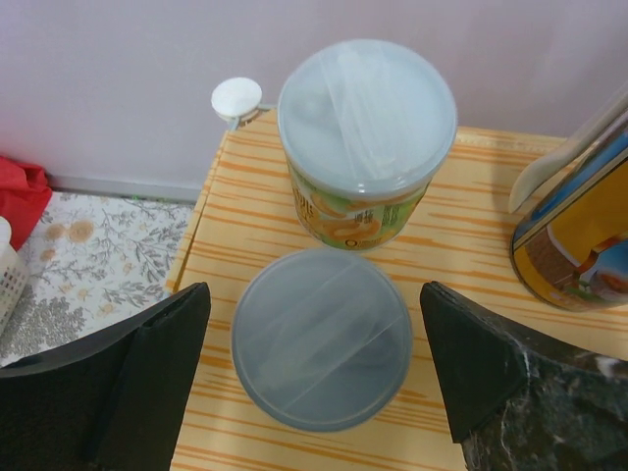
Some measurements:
Does the pale-lidded can at column 323, row 339 fall at a range of less than 60 mm from the camera? Yes or no? No
Distance of the yellow-and-blue-labelled can at column 574, row 231 from the lens? Roughly is fine. It's 162 mm away.
What distance separates pixel column 277, row 299 from the camera? Roughly is fine. Somewhere near 148 mm.
